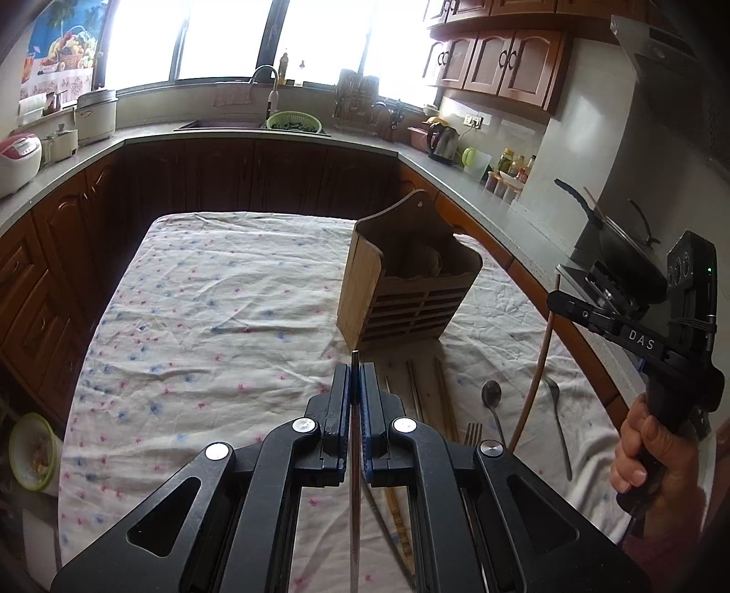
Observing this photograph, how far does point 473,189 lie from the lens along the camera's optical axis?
3.432 feet

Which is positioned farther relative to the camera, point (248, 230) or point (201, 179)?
point (201, 179)

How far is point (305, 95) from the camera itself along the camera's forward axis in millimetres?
1416

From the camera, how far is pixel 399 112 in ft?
4.712

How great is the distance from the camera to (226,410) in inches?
9.46

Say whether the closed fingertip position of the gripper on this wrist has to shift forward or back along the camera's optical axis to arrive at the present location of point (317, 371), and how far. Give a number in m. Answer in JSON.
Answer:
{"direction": "forward", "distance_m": 0.172}

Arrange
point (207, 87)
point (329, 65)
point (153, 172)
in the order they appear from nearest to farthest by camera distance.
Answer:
point (153, 172), point (207, 87), point (329, 65)

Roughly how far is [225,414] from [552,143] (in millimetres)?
1242

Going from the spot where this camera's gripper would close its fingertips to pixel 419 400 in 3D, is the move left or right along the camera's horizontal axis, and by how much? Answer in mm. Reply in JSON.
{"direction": "right", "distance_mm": 78}

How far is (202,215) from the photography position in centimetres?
49.4

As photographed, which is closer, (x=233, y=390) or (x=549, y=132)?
(x=233, y=390)

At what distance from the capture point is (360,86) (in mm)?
1337

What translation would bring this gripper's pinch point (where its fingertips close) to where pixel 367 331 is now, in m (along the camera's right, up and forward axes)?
(0.019, -0.001, 0.180)

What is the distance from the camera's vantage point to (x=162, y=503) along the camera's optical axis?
39 millimetres

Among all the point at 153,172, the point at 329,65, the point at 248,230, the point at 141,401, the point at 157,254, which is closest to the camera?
the point at 141,401

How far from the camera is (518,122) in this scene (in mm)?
1095

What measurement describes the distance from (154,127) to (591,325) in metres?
1.940

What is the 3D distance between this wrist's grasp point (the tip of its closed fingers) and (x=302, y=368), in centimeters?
18.3

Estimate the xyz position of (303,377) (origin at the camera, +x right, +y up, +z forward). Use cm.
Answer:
(-5.1, -8.4, 29.2)

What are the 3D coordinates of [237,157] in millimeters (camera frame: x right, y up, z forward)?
(-540, 673, 1134)

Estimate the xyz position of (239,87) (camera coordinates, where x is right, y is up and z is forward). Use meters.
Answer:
(-0.689, 1.310, 1.273)

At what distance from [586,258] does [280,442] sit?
3.633ft

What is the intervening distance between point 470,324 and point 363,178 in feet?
3.750

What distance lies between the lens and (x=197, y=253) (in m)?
0.411

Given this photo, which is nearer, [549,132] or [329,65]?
[549,132]

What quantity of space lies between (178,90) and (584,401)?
90.43 inches

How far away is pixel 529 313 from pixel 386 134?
4.915 ft
